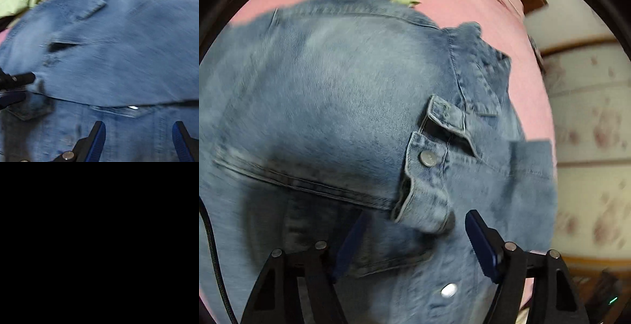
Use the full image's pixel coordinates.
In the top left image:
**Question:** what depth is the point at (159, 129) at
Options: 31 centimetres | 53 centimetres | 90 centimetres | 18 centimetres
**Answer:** 18 centimetres

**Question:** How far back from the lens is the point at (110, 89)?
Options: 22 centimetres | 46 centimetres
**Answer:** 22 centimetres

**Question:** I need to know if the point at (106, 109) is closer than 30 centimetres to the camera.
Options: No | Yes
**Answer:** Yes

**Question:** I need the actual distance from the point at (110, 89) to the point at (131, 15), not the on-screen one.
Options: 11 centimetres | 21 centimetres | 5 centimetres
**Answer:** 11 centimetres

